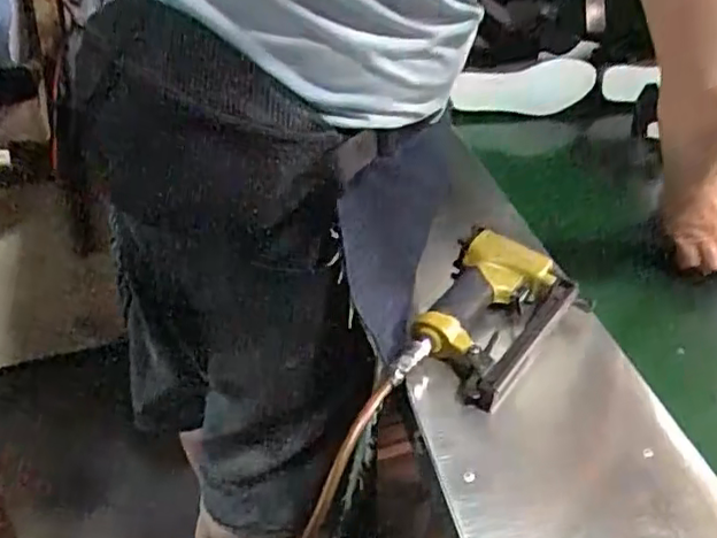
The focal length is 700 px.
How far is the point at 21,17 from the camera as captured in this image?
3.335 ft

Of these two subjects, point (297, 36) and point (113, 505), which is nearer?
point (297, 36)

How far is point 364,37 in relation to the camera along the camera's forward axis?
0.512 meters

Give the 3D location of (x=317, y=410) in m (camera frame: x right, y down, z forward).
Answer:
(-0.046, 0.158, 0.777)

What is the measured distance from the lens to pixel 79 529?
1.137m

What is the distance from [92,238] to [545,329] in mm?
787

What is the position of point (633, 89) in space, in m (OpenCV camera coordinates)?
(0.535, -0.349, 1.352)

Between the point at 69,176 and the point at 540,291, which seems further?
the point at 69,176

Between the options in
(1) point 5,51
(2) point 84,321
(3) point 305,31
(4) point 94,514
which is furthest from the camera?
(2) point 84,321

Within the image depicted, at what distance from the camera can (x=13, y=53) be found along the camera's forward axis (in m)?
1.032

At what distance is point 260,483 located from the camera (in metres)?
0.838

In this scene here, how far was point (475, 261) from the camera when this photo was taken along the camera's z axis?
720 millimetres

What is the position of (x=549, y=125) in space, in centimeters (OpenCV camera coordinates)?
(33.8, -25.3, 122.9)

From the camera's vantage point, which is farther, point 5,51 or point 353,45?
point 5,51

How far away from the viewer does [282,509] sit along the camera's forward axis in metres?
0.844

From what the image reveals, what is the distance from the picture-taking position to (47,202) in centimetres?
110.4

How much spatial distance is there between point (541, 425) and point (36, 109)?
84.1cm

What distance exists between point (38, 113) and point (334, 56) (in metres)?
0.688

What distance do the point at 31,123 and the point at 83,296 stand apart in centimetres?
33.4

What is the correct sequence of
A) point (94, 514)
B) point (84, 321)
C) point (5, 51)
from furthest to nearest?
1. point (84, 321)
2. point (94, 514)
3. point (5, 51)

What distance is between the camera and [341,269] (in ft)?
2.016

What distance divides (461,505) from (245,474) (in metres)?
0.384

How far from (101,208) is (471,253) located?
2.094 ft
